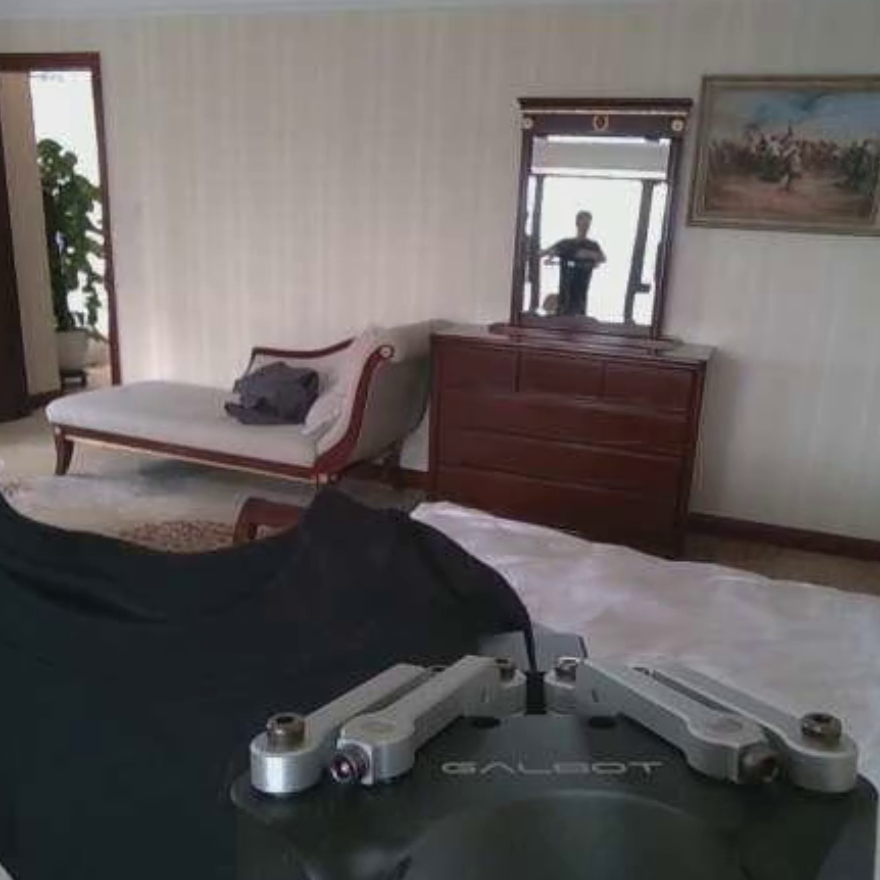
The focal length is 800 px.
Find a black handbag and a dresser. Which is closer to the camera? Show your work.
Black handbag: pixel (274, 395), depth: about 371.2 cm
Dresser: pixel (566, 427), depth: about 336.6 cm
Compare the depths: 336.6 < 371.2
Answer: dresser
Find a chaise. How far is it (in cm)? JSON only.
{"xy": [190, 415], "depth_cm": 380.2}
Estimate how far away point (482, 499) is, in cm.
355.5
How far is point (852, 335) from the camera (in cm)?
338.0
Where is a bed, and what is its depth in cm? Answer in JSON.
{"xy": [760, 621], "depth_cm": 157.1}
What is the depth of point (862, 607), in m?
1.673
